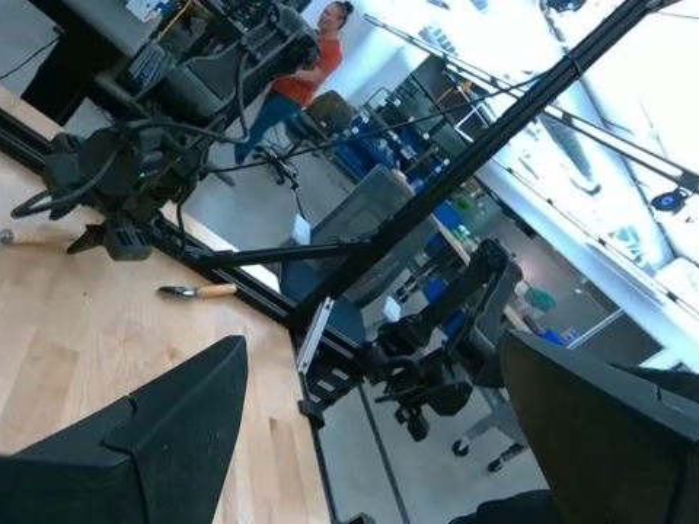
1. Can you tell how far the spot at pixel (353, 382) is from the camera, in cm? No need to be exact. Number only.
103
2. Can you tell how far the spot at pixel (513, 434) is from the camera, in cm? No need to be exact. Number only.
349
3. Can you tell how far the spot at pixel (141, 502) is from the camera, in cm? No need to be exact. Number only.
6
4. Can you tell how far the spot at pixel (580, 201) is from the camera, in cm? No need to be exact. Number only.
474
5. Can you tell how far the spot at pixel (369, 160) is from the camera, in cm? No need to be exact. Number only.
522
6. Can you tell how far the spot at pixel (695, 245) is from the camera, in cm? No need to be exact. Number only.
432
